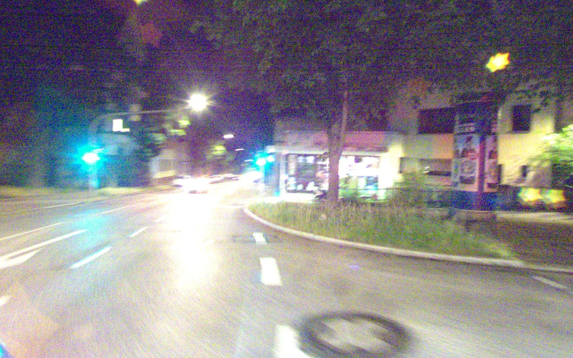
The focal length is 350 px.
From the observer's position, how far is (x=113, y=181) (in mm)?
30821

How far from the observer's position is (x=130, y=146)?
34.7 meters

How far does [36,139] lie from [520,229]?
91.6 ft

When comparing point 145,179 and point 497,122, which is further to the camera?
point 145,179

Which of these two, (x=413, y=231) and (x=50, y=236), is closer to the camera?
(x=413, y=231)

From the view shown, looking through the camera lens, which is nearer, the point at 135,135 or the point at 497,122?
the point at 497,122

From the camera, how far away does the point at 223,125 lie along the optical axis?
2472 inches

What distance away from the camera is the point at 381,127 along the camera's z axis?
31891 mm

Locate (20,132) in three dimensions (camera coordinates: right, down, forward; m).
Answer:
(-23.17, -3.92, 28.83)

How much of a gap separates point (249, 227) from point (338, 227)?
3.15 meters

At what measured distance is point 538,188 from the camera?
49.6 ft

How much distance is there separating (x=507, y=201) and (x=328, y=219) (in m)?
9.32

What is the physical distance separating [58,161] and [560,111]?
34.9 m

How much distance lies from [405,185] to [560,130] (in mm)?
7306

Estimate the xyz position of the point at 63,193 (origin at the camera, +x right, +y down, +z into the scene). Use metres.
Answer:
(-15.56, 0.99, 23.45)

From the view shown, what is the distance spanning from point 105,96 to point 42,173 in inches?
342

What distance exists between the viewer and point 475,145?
38.7 feet

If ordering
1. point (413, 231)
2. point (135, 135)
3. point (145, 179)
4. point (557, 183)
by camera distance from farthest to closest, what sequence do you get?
1. point (135, 135)
2. point (145, 179)
3. point (557, 183)
4. point (413, 231)

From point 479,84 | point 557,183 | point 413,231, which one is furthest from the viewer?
point 557,183

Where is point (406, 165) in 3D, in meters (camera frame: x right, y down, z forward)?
(6.54, -0.71, 19.55)

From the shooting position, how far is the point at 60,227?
980cm

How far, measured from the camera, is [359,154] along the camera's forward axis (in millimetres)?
18954

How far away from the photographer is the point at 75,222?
1099 cm
